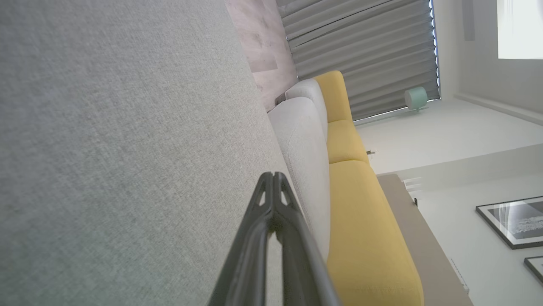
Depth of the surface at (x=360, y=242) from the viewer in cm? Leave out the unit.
91.5

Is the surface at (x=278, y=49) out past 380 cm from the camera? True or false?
false

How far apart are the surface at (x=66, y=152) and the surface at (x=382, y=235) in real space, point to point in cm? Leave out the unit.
107.9

